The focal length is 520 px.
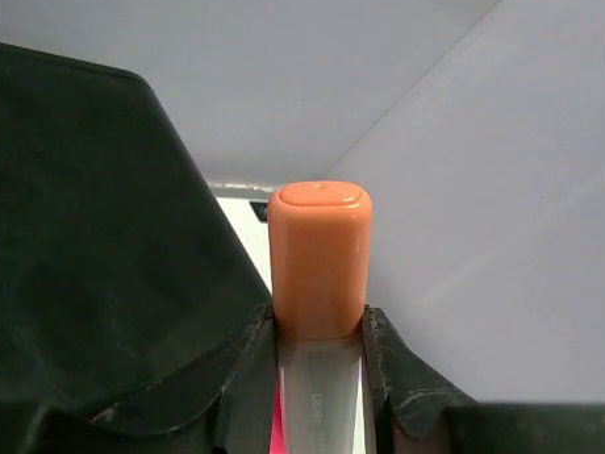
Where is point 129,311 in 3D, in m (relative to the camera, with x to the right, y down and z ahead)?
(-0.071, 0.035, 0.216)

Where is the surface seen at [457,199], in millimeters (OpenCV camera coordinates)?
(201, -36, 661)

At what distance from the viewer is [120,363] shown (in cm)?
19.8

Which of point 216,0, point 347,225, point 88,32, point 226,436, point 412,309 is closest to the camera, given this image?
point 226,436

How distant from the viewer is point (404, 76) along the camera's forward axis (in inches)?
26.28

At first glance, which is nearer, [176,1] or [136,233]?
[136,233]

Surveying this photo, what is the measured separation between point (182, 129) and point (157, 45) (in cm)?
11.6

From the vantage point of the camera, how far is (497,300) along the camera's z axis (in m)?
0.63

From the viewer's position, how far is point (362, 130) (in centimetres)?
73.5

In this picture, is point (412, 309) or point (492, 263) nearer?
point (492, 263)

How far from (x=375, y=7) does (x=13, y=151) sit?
0.41m

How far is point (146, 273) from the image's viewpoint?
0.23m

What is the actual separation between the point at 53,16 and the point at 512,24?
0.50 m

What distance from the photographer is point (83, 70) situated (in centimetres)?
29.6

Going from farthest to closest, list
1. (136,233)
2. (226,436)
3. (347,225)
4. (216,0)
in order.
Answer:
(216,0) → (136,233) → (347,225) → (226,436)

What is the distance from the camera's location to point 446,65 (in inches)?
26.44

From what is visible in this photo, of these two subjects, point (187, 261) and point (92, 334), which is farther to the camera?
point (187, 261)

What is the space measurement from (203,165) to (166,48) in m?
0.18

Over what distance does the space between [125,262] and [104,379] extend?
2.23 inches

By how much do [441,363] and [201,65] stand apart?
18.47 inches

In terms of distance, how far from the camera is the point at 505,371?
61.8 cm

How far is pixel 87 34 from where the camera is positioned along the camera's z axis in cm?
40.6

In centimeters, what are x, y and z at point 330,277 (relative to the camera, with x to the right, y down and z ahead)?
(0.7, 1.2, 12.2)
